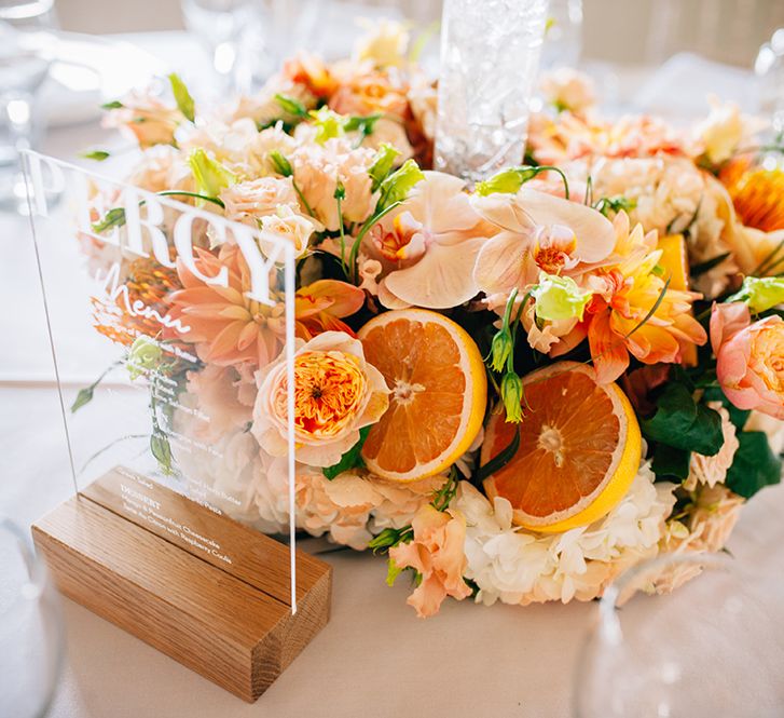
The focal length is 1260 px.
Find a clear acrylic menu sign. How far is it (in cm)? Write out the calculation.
Pixel: (170, 424)
Edges: (119, 183), (235, 692)
Apparent span = sqrt((235 - 119)^2 + (692 - 183)^2) = 522 px
Actual span ≈ 25.0 cm
Distance = focal length * actual span / apparent span = 1260 * 25.0 / 522 = 60.3 cm
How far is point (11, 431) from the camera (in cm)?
74.8
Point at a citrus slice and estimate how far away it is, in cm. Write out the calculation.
Pixel: (424, 393)
Edges: (422, 477), (424, 311)
Apparent span = sqrt((424 - 422)^2 + (477 - 311)^2) = 166 px
Actual span ≈ 8.1 cm
Distance = focal length * actual span / apparent span = 1260 * 8.1 / 166 = 61.5 cm
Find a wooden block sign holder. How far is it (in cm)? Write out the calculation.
Pixel: (186, 579)
Edges: (50, 514), (308, 639)
Apparent span = sqrt((308 - 50)^2 + (639 - 514)^2) = 287 px
Actual span ≈ 14.0 cm
Distance = focal length * actual span / apparent span = 1260 * 14.0 / 287 = 61.5 cm
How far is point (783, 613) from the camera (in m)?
0.54
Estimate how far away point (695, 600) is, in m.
0.53
